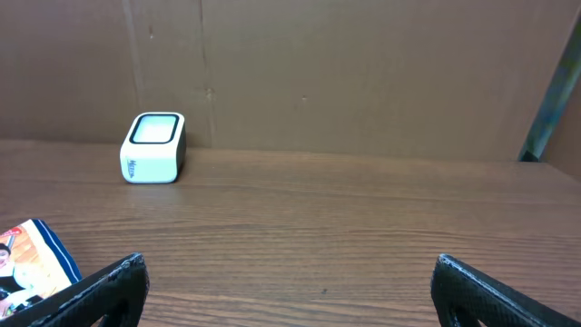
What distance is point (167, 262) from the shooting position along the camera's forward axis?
1.102 ft

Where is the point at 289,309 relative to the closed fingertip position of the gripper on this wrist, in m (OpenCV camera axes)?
(0.001, 0.108, 0.190)

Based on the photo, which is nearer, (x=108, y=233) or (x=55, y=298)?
(x=55, y=298)

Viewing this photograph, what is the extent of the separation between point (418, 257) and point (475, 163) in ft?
1.17

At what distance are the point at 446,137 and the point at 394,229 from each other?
12.03 inches

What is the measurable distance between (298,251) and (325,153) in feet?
1.00

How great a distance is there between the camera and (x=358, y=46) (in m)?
0.54

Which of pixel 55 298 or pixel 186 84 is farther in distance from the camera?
pixel 186 84

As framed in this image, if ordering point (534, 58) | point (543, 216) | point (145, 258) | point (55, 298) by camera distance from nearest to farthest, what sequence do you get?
point (55, 298) < point (145, 258) < point (543, 216) < point (534, 58)

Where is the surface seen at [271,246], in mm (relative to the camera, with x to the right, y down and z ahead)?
(-20, 104, 363)

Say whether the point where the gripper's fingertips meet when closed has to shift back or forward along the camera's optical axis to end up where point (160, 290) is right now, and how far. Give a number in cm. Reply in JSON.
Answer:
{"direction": "forward", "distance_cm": 20.6}

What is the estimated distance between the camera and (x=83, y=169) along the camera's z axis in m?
0.53

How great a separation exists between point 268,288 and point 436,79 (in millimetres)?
487

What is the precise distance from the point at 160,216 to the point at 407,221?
349mm

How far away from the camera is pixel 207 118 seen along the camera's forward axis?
24.16 inches

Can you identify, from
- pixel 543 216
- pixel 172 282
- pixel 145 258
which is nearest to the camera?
pixel 172 282

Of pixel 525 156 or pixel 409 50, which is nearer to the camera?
pixel 409 50

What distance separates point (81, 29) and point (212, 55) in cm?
25.4

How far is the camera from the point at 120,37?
0.56 m

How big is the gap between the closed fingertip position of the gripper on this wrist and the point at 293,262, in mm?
259

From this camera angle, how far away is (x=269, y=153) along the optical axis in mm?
612

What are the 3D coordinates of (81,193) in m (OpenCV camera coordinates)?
(-0.326, 0.049, 0.461)

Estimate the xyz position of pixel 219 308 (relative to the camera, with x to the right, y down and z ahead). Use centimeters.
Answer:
(-6.7, 14.2, 28.4)

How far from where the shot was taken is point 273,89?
0.58m

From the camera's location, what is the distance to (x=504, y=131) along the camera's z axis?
59.1 centimetres

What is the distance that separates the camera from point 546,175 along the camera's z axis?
55.6 cm

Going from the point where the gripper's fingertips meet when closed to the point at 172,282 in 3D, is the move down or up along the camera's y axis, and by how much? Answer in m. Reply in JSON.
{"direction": "down", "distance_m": 0.093}
